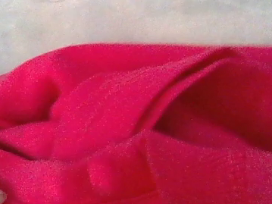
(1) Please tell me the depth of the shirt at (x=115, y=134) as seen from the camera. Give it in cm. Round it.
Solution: Approximately 9cm.
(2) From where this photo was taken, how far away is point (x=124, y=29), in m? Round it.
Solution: Approximately 0.13m.
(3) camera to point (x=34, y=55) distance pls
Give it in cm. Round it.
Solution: Approximately 16cm.
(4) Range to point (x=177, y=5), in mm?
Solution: Approximately 111mm.
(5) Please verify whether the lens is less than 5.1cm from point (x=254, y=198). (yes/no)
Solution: No.
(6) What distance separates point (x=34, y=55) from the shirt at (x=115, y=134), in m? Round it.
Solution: Approximately 0.09m.
